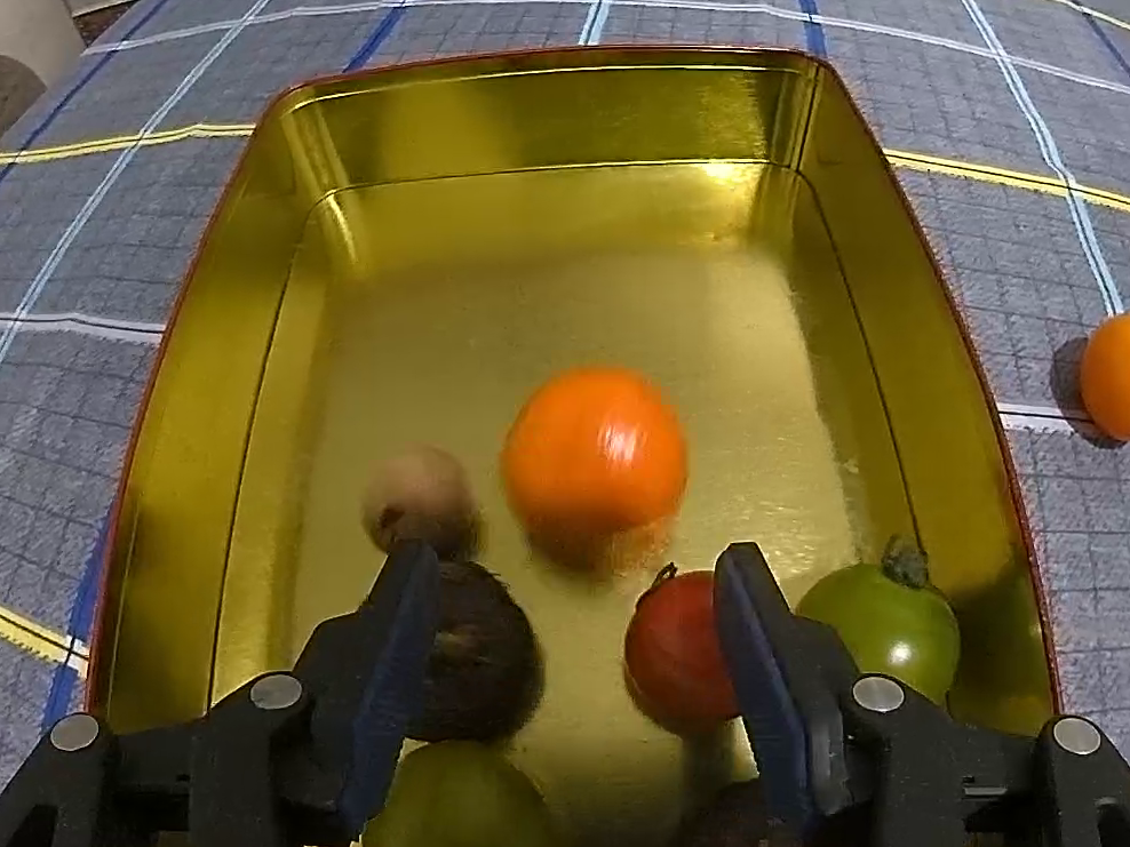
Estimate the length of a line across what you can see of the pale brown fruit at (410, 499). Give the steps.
Physical span ~ 2.7 cm
Edges: (366, 494), (480, 508)
Span in the image = sqrt((480 - 366)**2 + (508 - 494)**2) = 115 px
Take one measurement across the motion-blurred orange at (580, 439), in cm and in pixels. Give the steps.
Physical span ~ 3.5 cm
Edges: (546, 382), (634, 530)
Span in the image = sqrt((634 - 546)**2 + (530 - 382)**2) = 172 px
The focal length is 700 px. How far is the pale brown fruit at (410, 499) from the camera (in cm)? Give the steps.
Depth = focal length * physical span / span in the image = 700 * 2.7 / 115 = 16.4 cm
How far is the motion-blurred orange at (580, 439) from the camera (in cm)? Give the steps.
Depth = focal length * physical span / span in the image = 700 * 3.5 / 172 = 14.2 cm
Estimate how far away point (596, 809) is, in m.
0.13
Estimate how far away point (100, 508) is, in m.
0.17
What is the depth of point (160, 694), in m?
0.12
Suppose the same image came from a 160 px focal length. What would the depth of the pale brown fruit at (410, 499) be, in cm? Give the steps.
Depth = focal length * physical span / span in the image = 160 * 2.7 / 115 = 3.8 cm
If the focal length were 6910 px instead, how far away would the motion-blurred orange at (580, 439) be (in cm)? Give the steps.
Depth = focal length * physical span / span in the image = 6910 * 3.5 / 172 = 140.6 cm
